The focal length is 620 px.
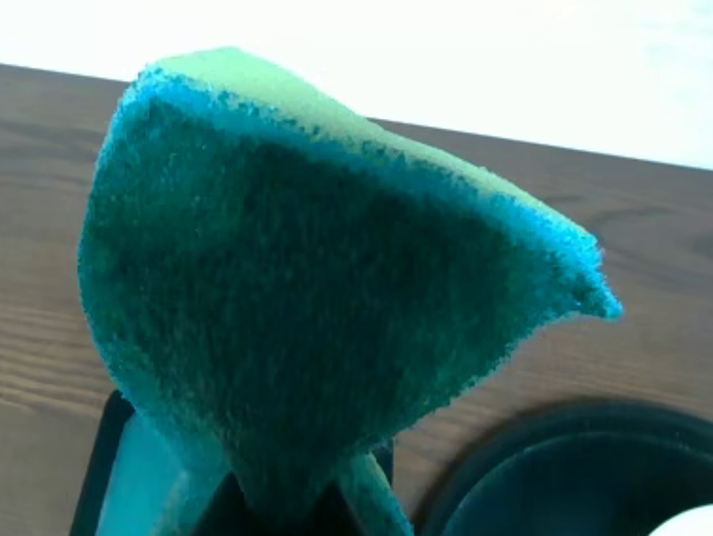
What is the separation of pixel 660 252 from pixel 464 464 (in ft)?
0.998

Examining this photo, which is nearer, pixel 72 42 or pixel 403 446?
pixel 403 446

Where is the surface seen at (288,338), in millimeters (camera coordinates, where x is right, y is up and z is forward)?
(-9, -9, 80)

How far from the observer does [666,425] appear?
0.482 metres

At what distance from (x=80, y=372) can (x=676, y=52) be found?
55.9 cm

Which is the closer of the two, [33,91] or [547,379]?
[547,379]

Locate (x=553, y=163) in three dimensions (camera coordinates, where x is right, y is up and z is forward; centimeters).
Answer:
(19.5, 10.4, 64.9)

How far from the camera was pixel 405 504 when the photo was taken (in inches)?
16.59

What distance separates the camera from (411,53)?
0.576m

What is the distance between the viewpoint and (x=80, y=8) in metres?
0.547

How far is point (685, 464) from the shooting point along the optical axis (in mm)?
475

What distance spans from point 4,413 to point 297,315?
41.1 centimetres

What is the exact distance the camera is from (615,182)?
0.650 meters

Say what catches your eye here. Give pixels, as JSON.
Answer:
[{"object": "sponge", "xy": [294, 271]}]

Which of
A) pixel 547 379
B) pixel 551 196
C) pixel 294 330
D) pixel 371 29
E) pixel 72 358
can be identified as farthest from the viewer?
pixel 551 196

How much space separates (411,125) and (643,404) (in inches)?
13.26

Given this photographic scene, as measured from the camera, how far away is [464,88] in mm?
606

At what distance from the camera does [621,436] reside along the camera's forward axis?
18.79 inches
